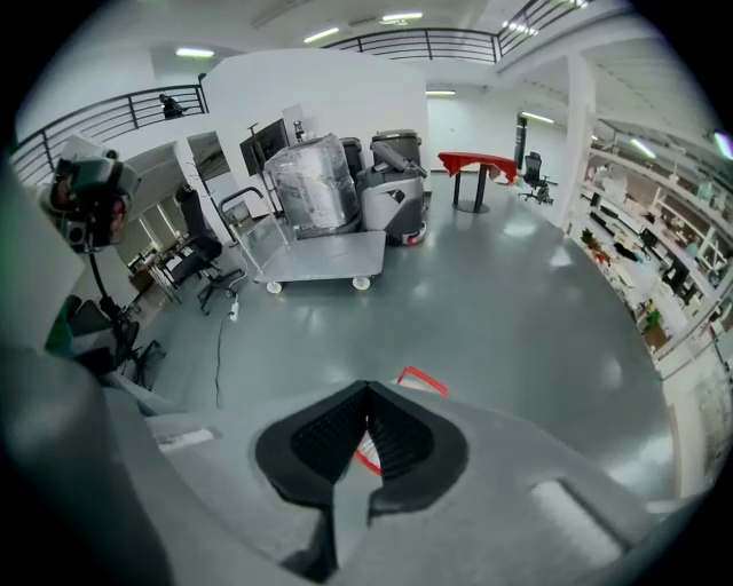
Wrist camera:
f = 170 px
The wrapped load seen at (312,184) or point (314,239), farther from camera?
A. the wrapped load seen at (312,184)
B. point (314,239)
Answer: B. point (314,239)
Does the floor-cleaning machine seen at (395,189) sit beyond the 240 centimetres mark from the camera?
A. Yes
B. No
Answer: B. No
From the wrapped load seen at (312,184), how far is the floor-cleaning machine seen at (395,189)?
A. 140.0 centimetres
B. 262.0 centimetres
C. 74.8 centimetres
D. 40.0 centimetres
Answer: C. 74.8 centimetres
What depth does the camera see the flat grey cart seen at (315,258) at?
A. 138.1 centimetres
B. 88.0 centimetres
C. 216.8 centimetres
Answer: A. 138.1 centimetres
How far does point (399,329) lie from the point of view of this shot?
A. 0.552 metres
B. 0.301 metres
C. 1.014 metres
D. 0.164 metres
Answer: C. 1.014 metres
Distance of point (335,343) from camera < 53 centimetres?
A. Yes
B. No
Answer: B. No
